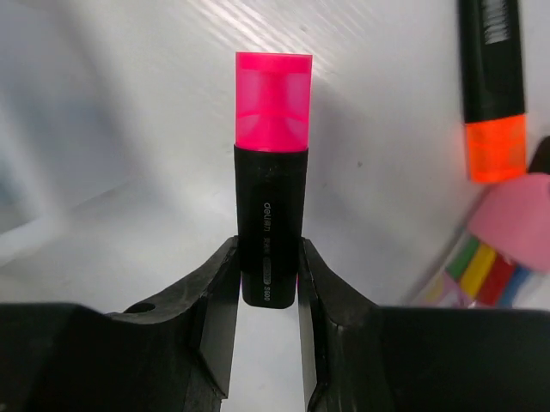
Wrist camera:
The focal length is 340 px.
The pink-topped stick at [271, 189] appears at a camera distance of 0.12 m.
The distance separating the pink-capped marker at [271, 163] and the orange-capped marker at [491, 86] is roughly 0.12 m.
The distance between the lens and the surface at [165, 278] is 0.23 m.
From the camera's viewpoint, the farther of the surface at [127, 97] and the orange-capped marker at [491, 86] is the surface at [127, 97].
The camera is separated from the pink-capped marker at [271, 163] by 0.12 m.
Along the camera's viewing axis, the surface at [8, 299] is 0.25 m out.
A straight line from the surface at [127, 97] to the pink-topped stick at [271, 189] would be 0.13 m long.
